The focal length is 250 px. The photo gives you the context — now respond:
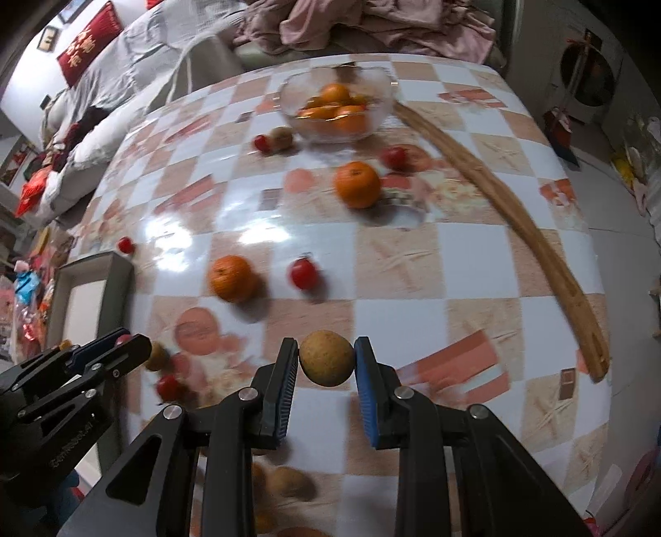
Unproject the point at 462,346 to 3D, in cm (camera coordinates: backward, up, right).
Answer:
(-15.2, -4.4, 9.5)

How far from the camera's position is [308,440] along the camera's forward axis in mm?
150

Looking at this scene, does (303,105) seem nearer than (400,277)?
No

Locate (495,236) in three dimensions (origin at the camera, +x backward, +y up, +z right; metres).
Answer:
(-0.172, 0.037, 0.141)

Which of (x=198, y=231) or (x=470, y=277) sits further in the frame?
(x=198, y=231)

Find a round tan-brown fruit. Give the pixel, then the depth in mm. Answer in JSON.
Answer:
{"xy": [326, 364], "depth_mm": 103}

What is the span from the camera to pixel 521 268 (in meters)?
0.159

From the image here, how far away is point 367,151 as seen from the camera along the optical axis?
8.74 inches

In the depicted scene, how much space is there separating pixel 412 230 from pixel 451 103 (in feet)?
0.691

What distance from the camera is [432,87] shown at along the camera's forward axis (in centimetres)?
24.7

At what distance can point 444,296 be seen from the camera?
0.545 ft

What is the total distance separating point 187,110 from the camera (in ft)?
1.122

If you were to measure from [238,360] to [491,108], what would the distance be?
40.3cm

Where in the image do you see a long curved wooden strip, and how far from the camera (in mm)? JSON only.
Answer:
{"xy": [496, 194], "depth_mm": 171}

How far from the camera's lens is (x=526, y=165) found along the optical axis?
18.5cm

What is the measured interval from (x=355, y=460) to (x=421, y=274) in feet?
0.460

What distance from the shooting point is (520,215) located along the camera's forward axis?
0.529 ft

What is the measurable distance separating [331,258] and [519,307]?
0.502 ft

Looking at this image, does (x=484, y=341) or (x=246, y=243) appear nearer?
(x=484, y=341)
